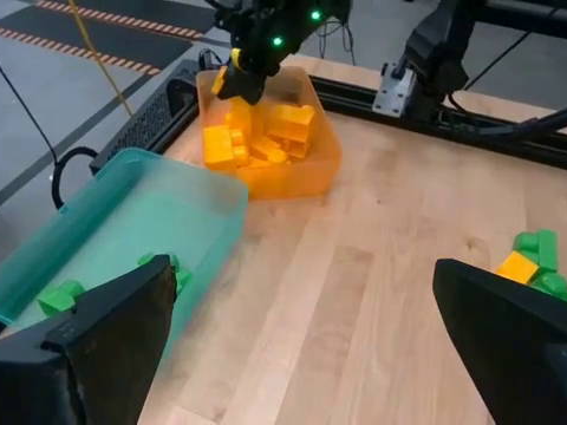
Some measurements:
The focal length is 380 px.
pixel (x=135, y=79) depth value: 227.3cm
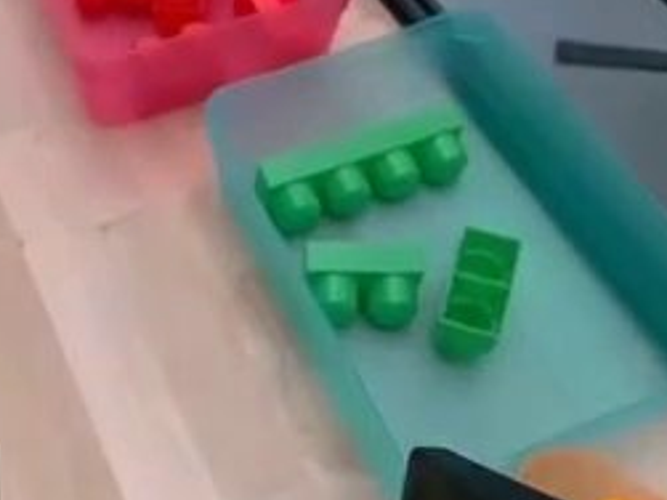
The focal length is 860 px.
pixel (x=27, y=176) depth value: 53.0cm
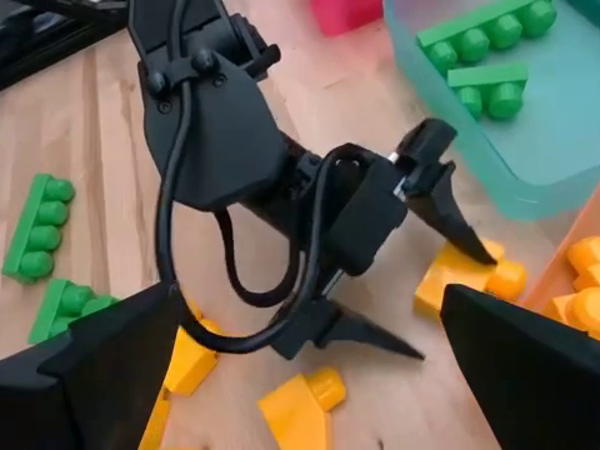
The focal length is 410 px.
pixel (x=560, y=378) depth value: 7.0cm
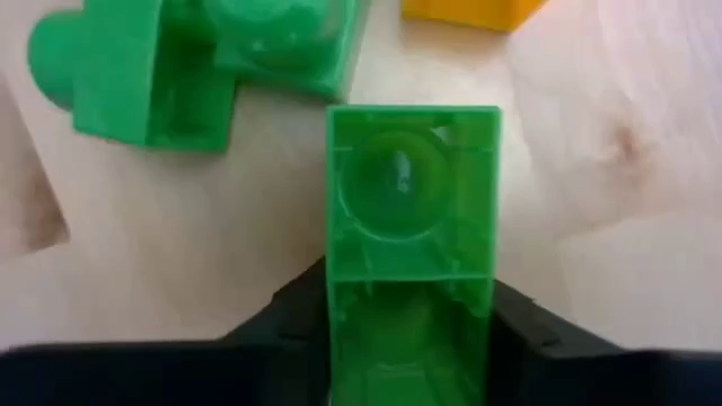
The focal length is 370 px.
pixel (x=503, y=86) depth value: 9.7cm
